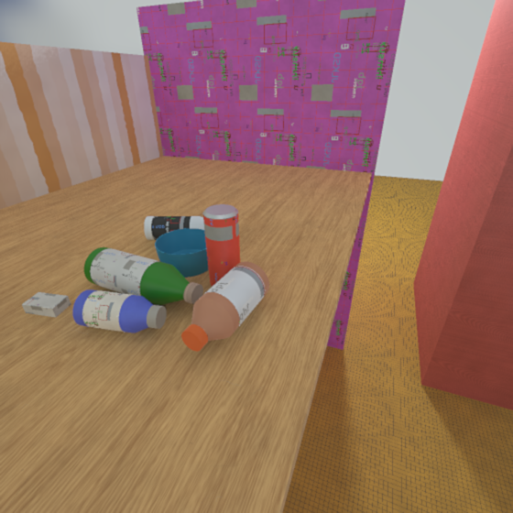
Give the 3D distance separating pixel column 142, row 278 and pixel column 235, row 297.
15 cm

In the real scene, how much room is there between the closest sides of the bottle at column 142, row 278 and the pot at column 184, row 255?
2 cm

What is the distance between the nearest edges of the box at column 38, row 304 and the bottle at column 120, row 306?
6 cm

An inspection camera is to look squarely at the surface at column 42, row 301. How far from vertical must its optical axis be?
1°

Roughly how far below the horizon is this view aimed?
30°

